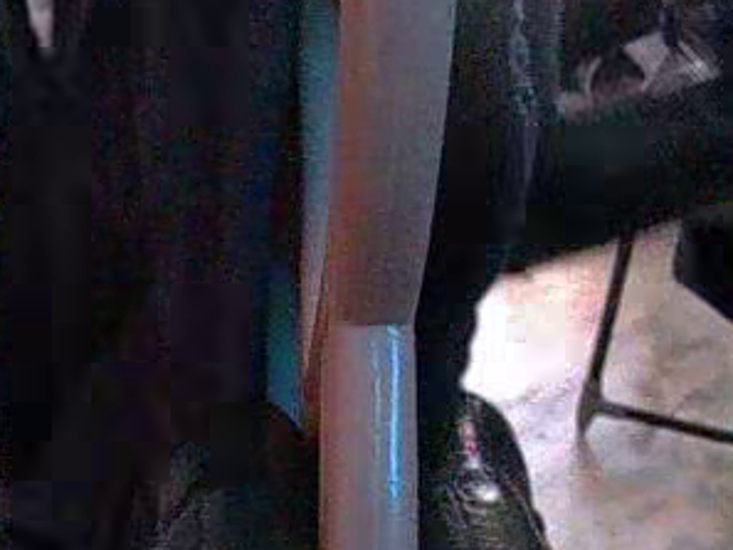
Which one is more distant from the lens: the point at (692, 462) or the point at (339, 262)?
The point at (692, 462).

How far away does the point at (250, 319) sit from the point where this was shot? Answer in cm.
9.2 cm.

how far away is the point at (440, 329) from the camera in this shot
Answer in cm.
8.5 cm.

